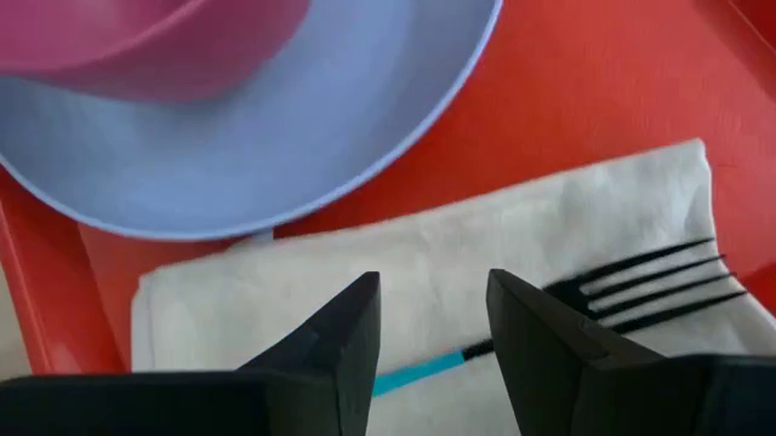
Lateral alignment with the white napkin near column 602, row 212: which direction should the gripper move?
right
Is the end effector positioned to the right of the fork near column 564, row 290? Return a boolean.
false
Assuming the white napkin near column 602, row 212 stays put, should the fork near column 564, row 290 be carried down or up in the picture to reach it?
up
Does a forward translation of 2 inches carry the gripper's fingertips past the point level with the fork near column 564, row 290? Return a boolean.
true
